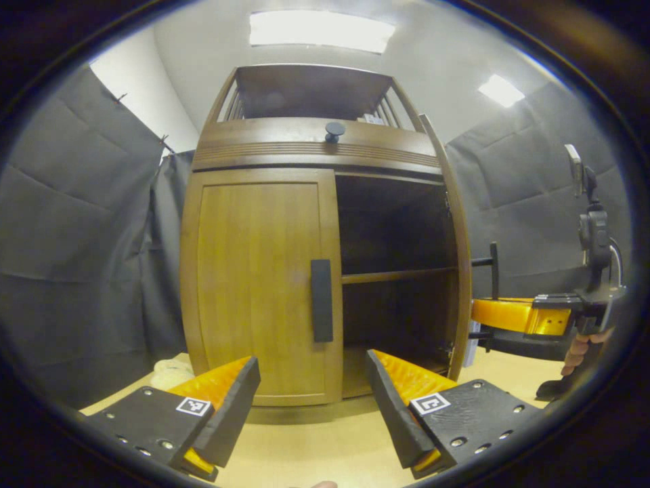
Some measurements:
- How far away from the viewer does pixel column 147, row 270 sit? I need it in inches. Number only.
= 27.2
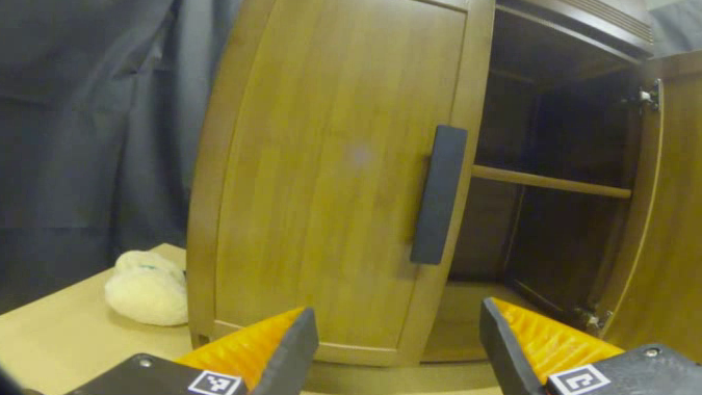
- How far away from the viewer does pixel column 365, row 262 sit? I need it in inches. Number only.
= 6.8
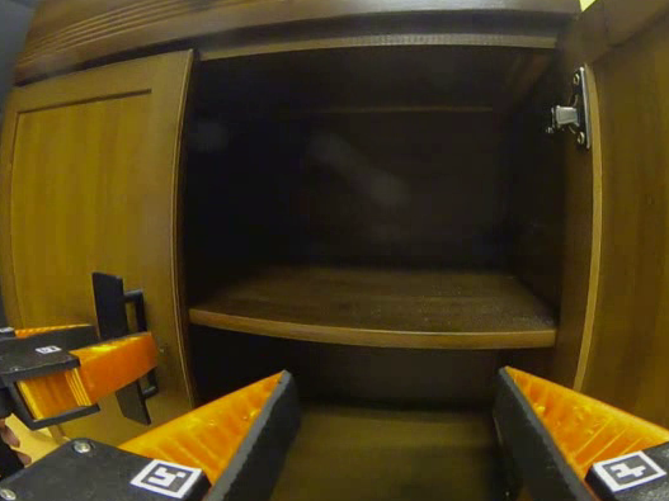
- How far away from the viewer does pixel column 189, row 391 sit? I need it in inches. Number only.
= 11.4
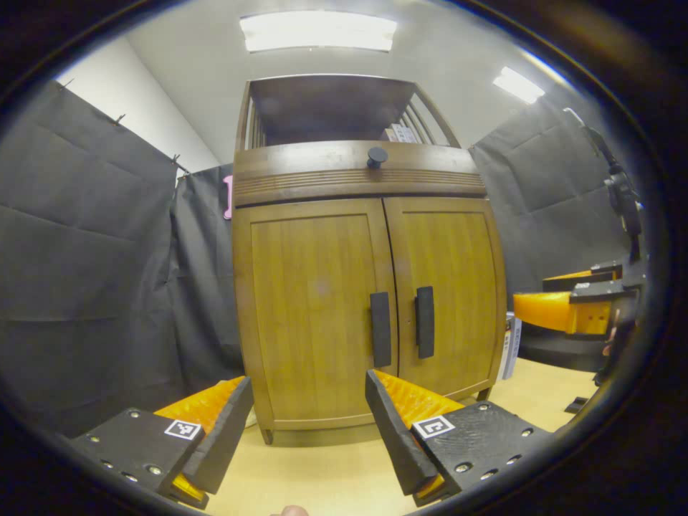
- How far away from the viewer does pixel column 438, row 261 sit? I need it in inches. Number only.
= 13.8
